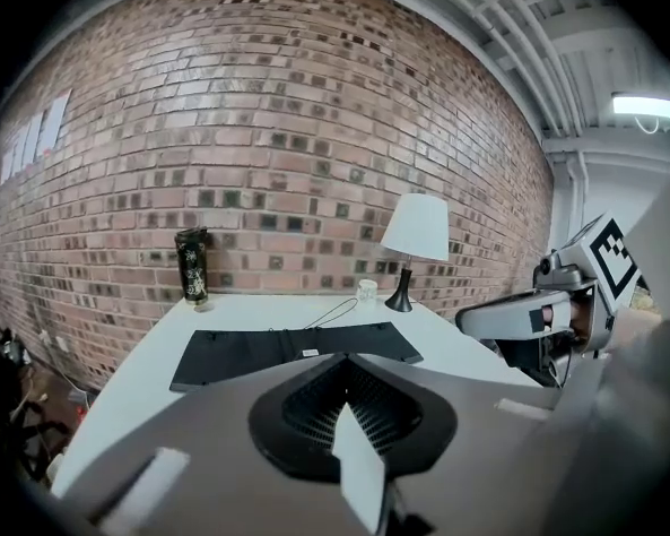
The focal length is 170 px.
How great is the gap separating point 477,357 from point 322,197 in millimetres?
612

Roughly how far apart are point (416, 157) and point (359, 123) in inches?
9.87

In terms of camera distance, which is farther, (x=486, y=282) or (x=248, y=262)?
(x=486, y=282)

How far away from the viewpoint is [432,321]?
474 mm

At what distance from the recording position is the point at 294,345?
11.35 inches

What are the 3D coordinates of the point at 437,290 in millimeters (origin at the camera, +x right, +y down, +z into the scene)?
(508, 108, 757)

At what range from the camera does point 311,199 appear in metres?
0.499

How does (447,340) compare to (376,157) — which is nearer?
(447,340)

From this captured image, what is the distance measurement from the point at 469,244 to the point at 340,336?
0.861 m

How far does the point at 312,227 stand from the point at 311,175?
15.9 centimetres

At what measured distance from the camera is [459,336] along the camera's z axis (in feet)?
1.301

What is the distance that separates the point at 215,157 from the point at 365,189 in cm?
47.2

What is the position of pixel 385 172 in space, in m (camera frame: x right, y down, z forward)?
(0.174, -0.335, 0.537)

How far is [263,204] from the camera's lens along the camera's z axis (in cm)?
46.4

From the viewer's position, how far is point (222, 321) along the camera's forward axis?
1.178 feet

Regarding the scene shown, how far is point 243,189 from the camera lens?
1.434 feet

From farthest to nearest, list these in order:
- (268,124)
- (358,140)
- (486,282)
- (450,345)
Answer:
1. (486,282)
2. (358,140)
3. (268,124)
4. (450,345)

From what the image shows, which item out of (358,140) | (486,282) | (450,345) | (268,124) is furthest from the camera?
(486,282)

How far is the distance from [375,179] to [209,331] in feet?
2.036

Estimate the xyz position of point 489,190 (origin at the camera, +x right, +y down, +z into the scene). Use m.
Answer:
(0.879, -0.453, 0.717)

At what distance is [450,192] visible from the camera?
636 mm

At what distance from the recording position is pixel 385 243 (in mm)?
488
